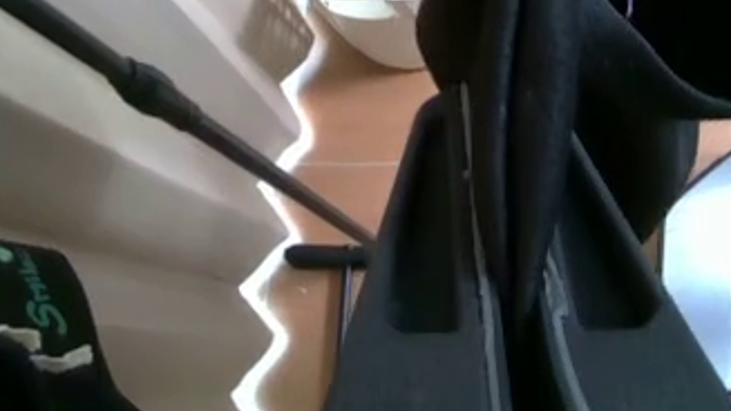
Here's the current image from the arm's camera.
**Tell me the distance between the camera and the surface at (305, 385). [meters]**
Depth: 1.287 metres.

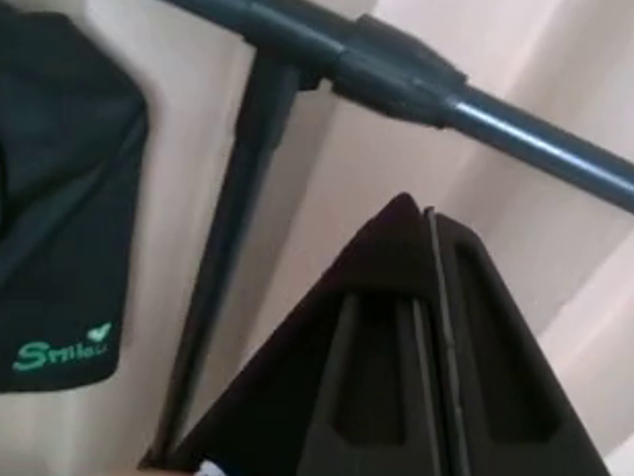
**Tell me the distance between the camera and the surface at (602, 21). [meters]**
Depth: 0.413 metres.

